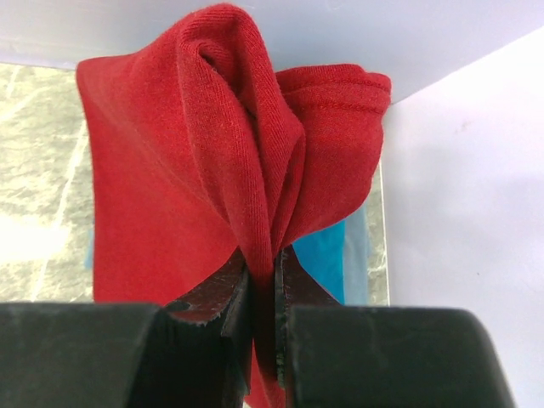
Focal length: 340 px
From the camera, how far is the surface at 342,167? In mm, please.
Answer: About 119 mm.
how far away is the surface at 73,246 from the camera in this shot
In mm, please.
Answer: About 308 mm.
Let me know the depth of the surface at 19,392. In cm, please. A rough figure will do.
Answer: About 3 cm.
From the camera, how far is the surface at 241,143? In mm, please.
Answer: About 101 mm.
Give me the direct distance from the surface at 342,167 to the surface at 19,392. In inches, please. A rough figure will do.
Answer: About 4 in.
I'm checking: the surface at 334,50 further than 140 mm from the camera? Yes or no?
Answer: Yes.
